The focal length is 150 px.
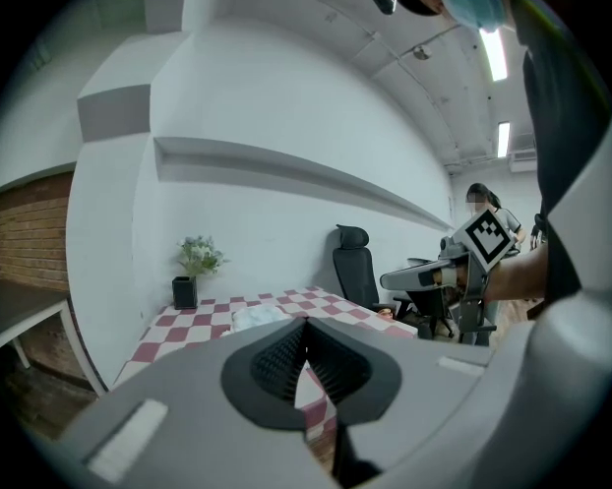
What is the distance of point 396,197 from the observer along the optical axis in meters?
1.283

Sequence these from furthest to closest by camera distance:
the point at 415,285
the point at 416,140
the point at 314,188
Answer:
the point at 416,140
the point at 314,188
the point at 415,285

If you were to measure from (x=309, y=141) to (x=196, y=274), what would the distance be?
0.898 meters

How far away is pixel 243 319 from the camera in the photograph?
325 millimetres

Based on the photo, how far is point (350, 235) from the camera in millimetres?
967

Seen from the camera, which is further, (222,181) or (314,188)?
(314,188)

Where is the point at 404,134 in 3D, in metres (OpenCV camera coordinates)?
(1.327, -1.471, 1.496)

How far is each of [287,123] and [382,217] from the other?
3.810ft

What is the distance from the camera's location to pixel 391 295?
1512 mm

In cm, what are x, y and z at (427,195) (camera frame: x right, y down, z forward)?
(177.9, -71.8, 176.4)

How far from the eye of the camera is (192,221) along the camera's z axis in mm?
611

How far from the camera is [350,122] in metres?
0.940

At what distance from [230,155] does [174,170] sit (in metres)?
0.301

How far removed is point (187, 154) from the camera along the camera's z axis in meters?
0.568

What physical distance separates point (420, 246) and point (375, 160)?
1609 millimetres

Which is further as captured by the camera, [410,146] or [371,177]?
[410,146]

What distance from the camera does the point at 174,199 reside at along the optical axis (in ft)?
1.839

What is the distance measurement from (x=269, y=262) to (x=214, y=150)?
0.653m

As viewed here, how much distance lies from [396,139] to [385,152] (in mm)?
457

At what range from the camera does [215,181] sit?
2.164ft

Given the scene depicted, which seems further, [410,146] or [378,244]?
[410,146]

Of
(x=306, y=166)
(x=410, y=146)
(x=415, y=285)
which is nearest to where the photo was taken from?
(x=415, y=285)

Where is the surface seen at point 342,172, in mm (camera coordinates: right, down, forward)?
(238, -461, 882)
